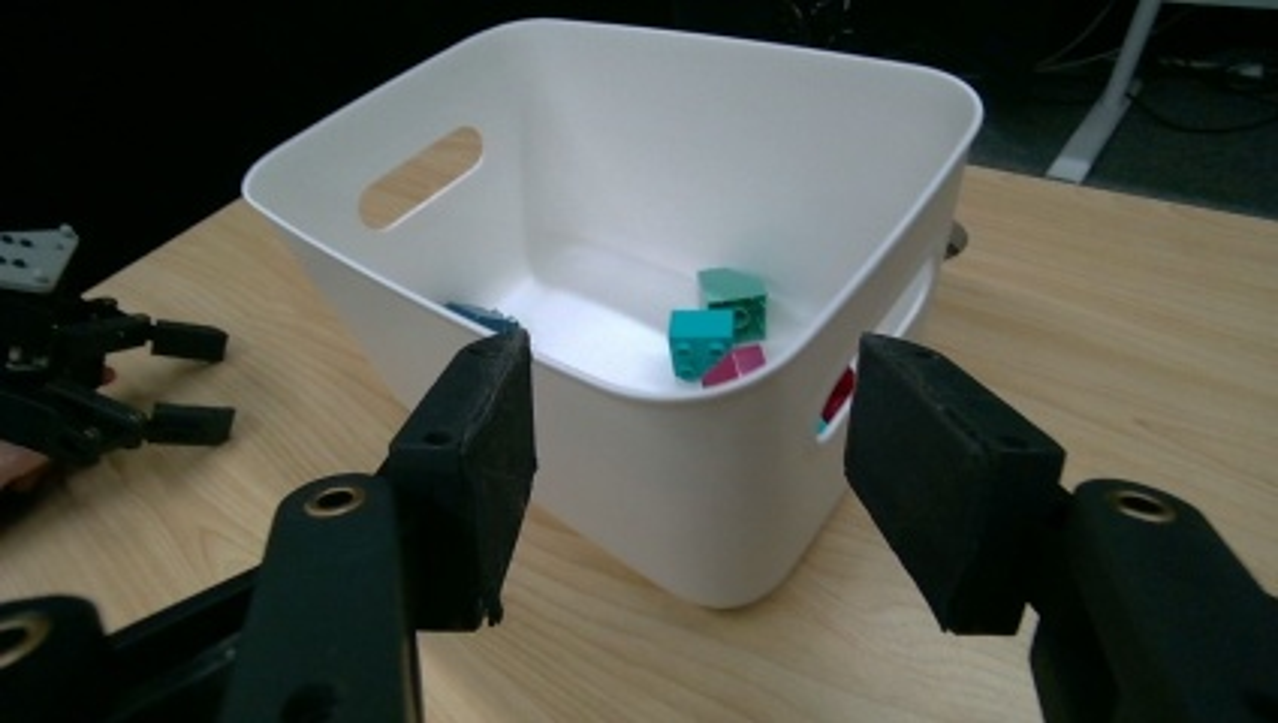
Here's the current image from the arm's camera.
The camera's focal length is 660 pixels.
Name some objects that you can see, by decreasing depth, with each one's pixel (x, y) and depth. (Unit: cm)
- white plastic bin: [616, 164], 37.4 cm
- blue object: [486, 317], 36.6 cm
- teal cube: [739, 293], 33.4 cm
- teal cube: [697, 338], 32.0 cm

